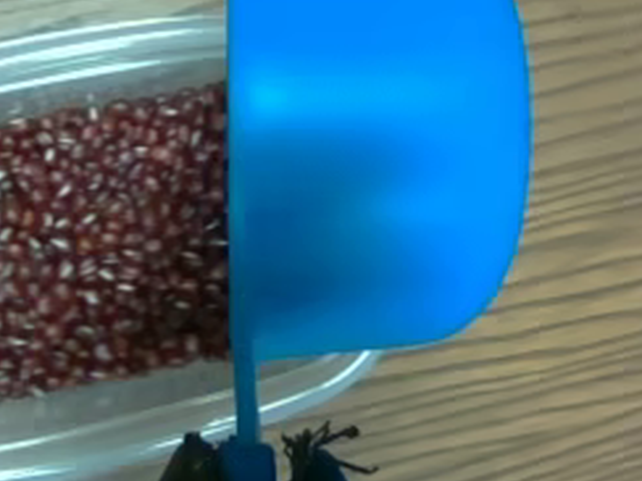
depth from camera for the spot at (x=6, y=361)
25.6cm
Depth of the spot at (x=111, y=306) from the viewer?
26.5cm
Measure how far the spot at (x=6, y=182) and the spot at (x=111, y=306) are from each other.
5.0cm
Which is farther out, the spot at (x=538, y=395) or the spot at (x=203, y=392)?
the spot at (x=538, y=395)
